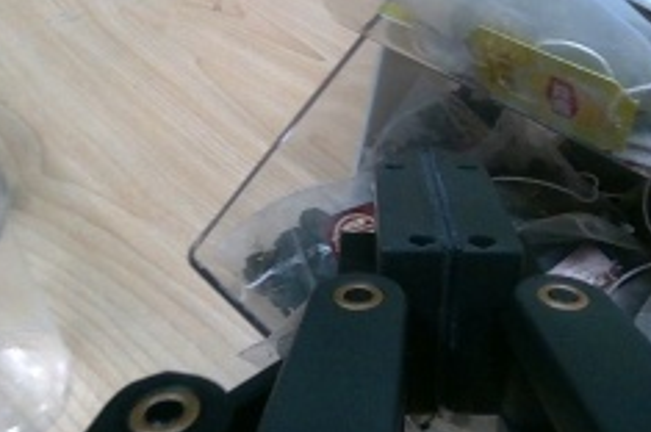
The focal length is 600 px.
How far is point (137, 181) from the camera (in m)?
0.290
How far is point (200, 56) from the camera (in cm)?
36.1
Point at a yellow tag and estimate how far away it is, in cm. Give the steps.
Pixel: (538, 84)
Edge pixels: (477, 58), (632, 125)
Span in pixels = √((632 - 477)² + (125 - 58)²) = 169 px
Physical span ≈ 3.2 cm
Distance = focal length · physical span / span in pixels = 600 · 3.2 / 169 = 11.4 cm
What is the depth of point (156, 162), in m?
0.299
